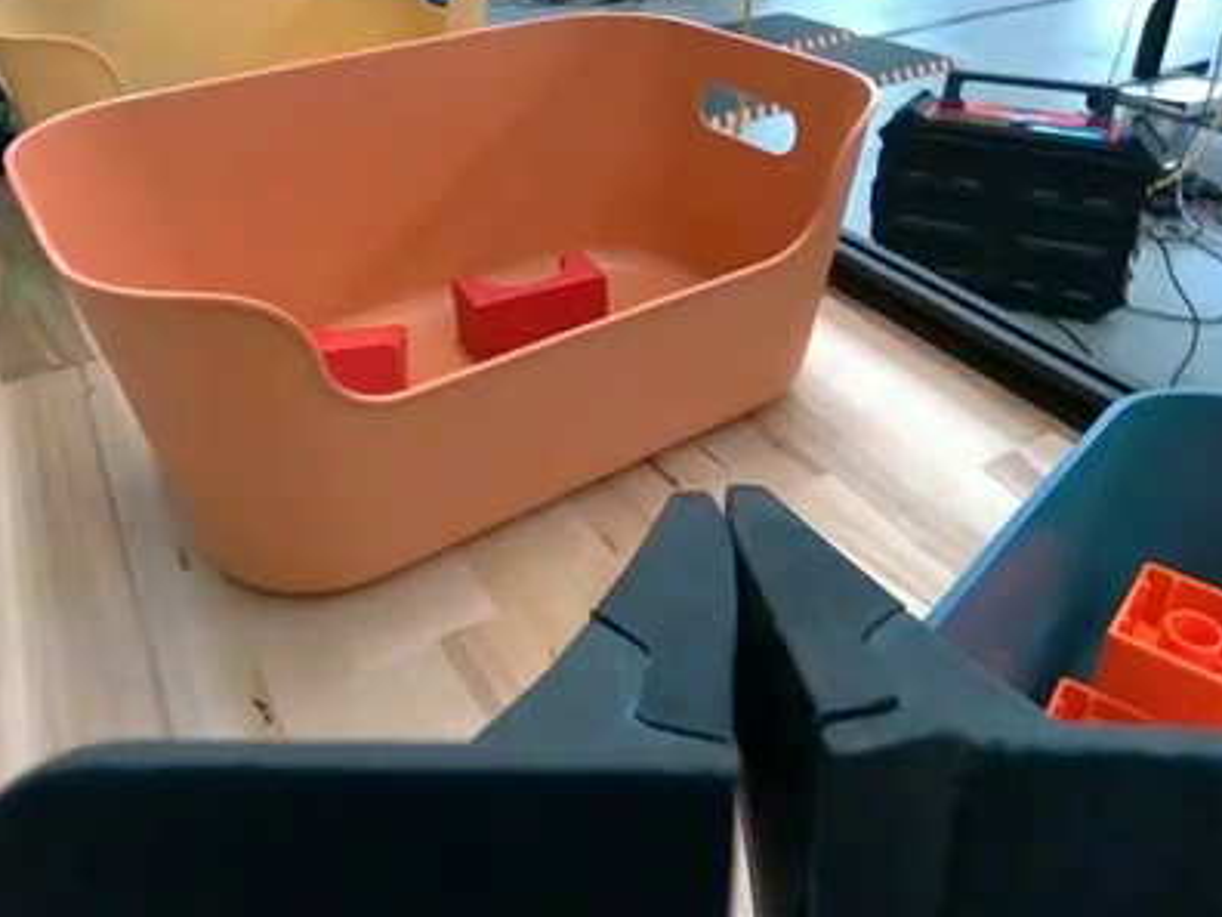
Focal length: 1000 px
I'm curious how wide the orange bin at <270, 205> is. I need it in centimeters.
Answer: The orange bin at <270, 205>: about 23.6 centimeters.
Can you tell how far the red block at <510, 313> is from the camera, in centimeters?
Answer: Roughly 41.8 centimeters.
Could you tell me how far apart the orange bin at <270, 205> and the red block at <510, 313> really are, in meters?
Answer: About 0.108 meters, straight-line.
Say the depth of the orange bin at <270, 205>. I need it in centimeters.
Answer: 40.9 centimeters from the camera.
